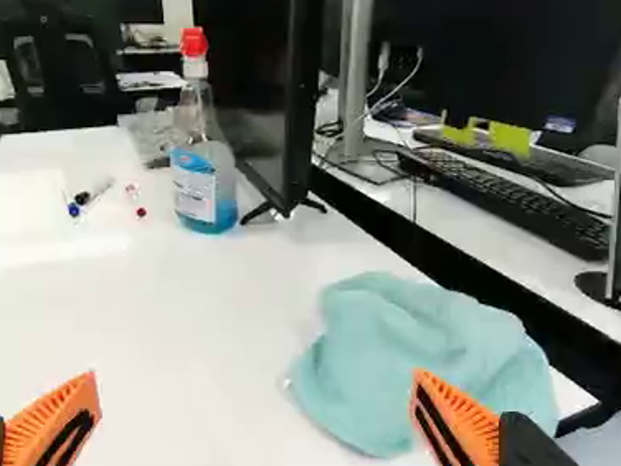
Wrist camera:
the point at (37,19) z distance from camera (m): 1.240
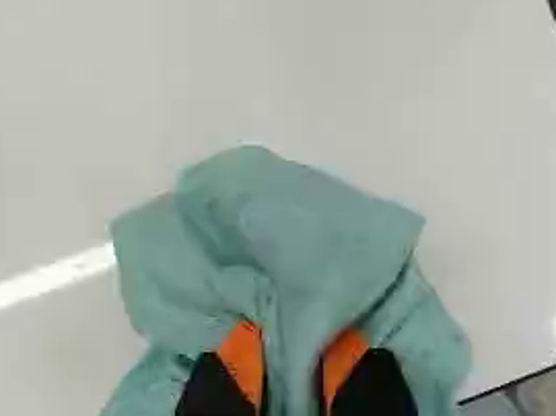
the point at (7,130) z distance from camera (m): 0.319
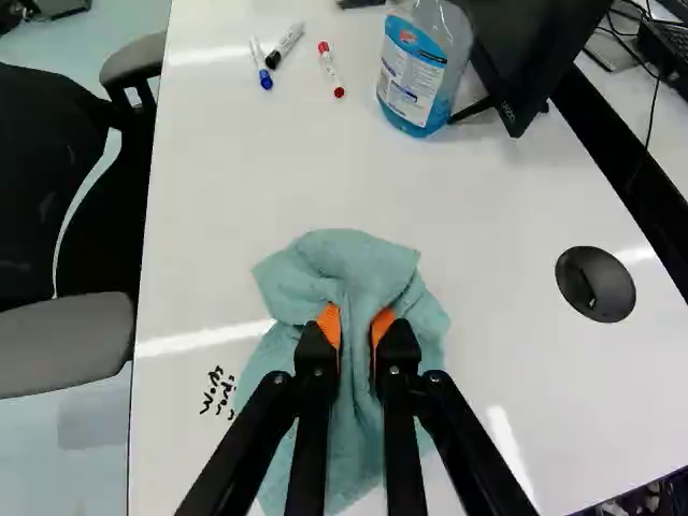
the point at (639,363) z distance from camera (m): 0.254
